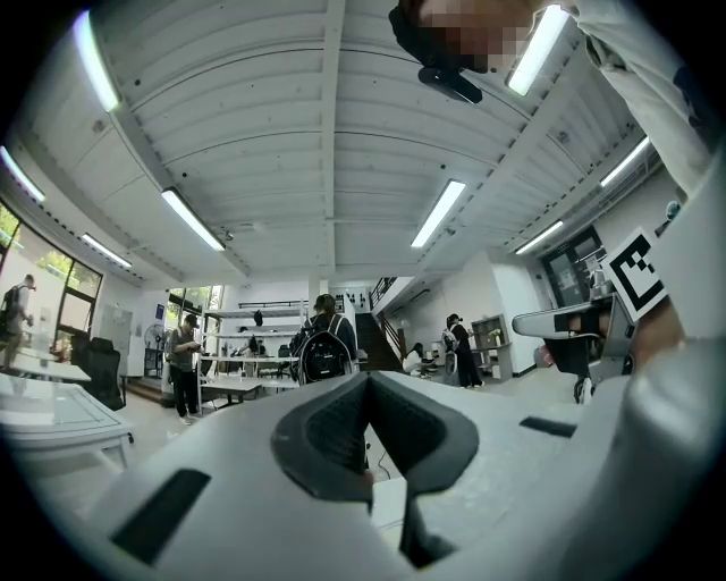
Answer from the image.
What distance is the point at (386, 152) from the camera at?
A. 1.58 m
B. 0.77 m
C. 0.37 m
A
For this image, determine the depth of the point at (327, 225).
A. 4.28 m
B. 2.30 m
B
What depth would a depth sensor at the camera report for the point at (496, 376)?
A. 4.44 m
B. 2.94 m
B
